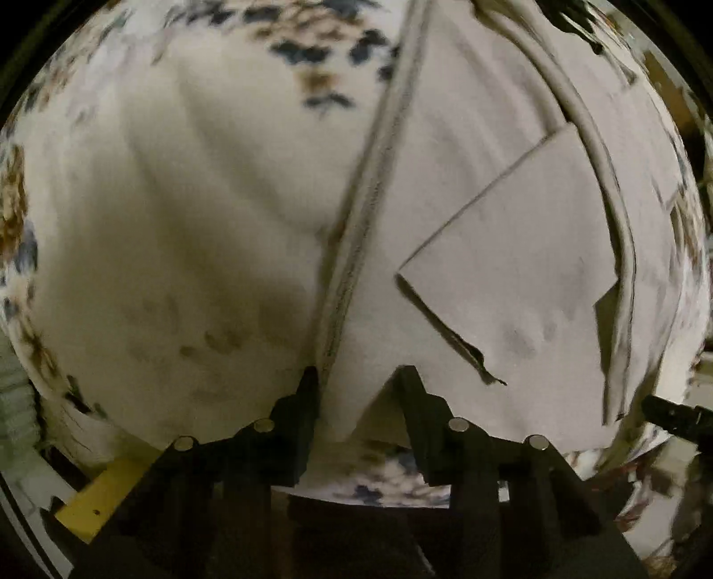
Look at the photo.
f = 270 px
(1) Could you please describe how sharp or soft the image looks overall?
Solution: Somewhat soft and slightly blurry
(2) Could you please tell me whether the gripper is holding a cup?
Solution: No, there is no cup in the gripper.
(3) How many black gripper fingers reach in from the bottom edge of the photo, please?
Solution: Two
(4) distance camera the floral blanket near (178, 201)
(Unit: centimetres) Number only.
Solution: 8.6
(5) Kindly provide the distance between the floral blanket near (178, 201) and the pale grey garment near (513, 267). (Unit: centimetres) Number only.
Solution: 14.2
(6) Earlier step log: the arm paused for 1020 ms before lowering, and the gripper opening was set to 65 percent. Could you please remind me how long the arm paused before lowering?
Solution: 1020 ms
